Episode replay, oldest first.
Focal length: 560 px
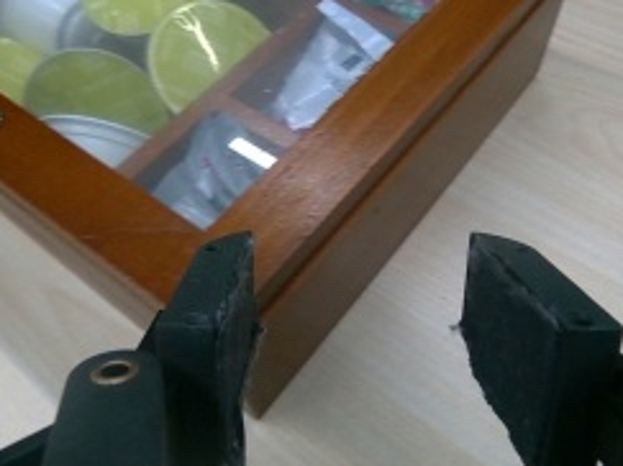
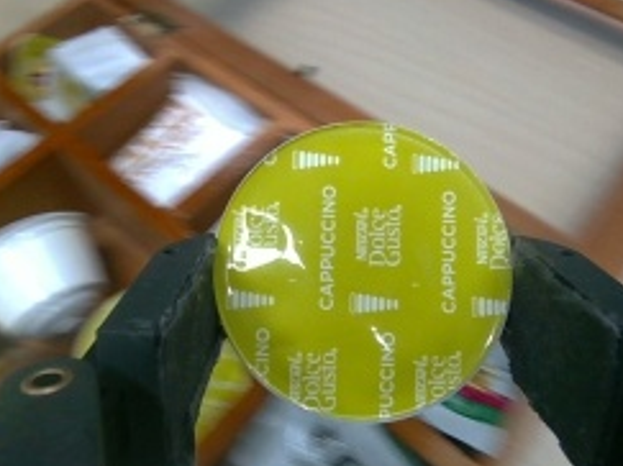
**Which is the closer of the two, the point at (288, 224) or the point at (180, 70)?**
the point at (288, 224)

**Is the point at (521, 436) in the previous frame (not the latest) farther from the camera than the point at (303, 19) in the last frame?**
no

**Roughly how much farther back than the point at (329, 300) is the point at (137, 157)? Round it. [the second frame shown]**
around 14 centimetres

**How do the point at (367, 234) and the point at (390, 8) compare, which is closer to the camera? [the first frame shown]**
the point at (367, 234)

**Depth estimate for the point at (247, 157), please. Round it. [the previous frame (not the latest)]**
around 17 centimetres

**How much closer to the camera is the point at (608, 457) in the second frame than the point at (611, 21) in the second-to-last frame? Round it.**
20 centimetres

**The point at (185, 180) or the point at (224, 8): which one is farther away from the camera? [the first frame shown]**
the point at (224, 8)

